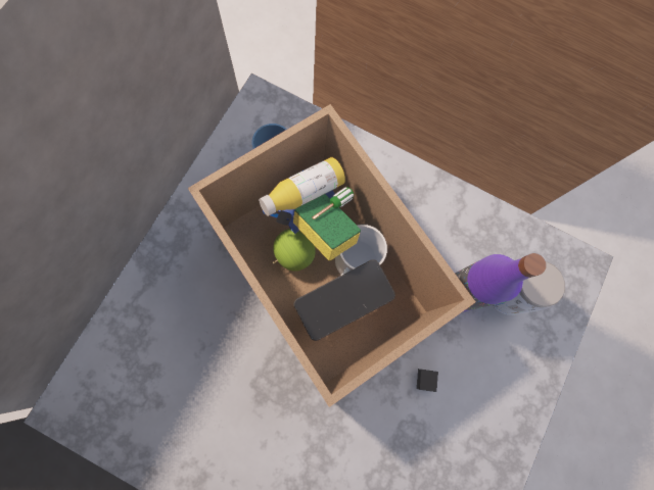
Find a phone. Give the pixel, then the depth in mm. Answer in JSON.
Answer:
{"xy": [344, 299], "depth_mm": 773}

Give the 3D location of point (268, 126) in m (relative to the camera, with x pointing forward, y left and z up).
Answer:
(0.867, 0.110, 0.223)

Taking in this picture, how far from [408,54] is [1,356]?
1.09 metres

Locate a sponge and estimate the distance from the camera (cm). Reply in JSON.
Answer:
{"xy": [326, 227], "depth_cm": 73.5}

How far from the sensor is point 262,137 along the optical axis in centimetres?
88.8

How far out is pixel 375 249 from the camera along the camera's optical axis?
88.6 centimetres

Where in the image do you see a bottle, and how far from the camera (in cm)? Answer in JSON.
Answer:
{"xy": [304, 187], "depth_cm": 72.3}

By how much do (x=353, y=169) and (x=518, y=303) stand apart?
14.43 inches

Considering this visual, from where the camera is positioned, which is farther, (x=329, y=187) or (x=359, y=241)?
(x=359, y=241)

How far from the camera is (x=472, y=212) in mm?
943

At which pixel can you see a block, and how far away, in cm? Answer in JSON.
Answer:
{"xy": [427, 380], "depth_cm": 84.2}

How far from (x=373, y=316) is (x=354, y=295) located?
0.13m

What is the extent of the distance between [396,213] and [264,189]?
10.61 inches

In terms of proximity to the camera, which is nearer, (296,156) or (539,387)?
(296,156)

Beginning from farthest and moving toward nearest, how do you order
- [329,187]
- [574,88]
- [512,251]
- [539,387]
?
[574,88]
[512,251]
[539,387]
[329,187]

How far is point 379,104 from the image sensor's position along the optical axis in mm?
1456

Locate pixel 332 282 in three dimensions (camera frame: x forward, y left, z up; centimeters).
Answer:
(77.7, -0.9, -6.3)

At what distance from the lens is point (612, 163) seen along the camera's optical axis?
1.18 m

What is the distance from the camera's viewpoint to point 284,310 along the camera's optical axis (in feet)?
2.88

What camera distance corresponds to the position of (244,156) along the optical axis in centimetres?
71.2

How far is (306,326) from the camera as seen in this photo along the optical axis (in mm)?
767
